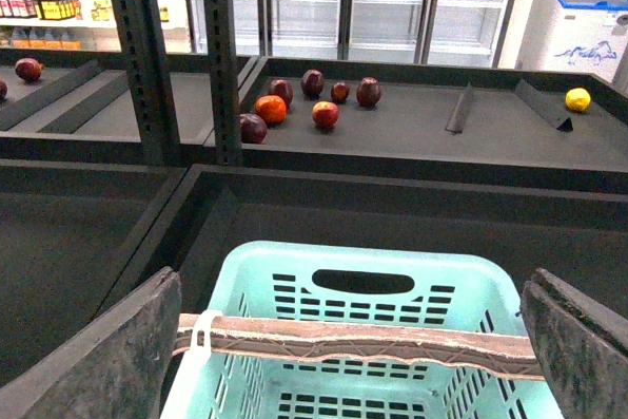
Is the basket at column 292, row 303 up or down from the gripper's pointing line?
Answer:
For pointing at the basket at column 292, row 303, the required vertical shift in the gripper's frame is down.
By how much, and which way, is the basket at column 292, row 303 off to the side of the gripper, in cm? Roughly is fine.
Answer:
For the basket at column 292, row 303: 3 cm to the left.
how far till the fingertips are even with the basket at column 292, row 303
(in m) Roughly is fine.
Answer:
About 0.27 m.
